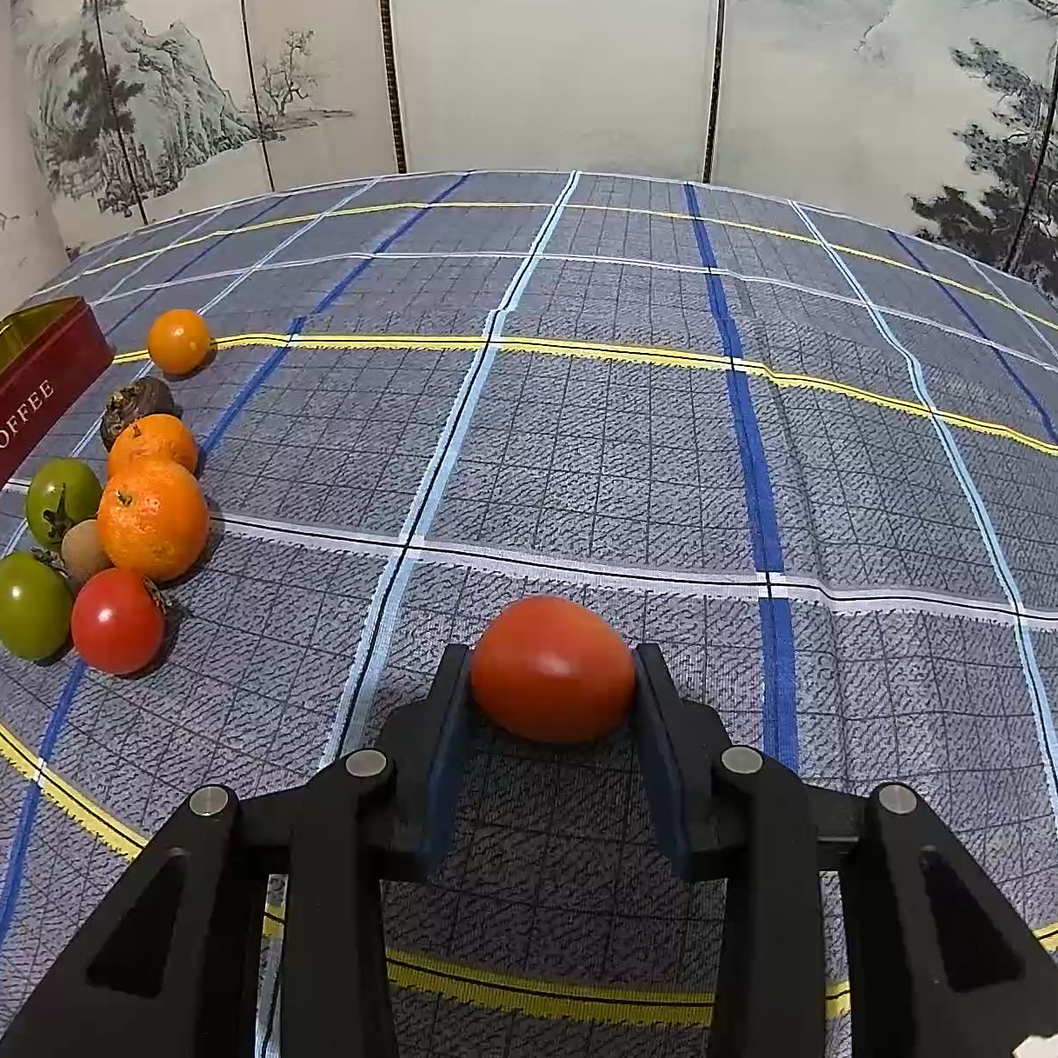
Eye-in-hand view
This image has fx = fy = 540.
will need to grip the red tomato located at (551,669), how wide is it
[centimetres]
Looks like 3.4 cm.

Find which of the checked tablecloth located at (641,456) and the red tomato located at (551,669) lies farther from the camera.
That's the checked tablecloth.

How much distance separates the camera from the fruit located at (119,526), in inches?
Its depth is about 4.8 in.

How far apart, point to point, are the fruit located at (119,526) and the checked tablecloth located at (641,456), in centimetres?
That's roughly 17.0 cm.

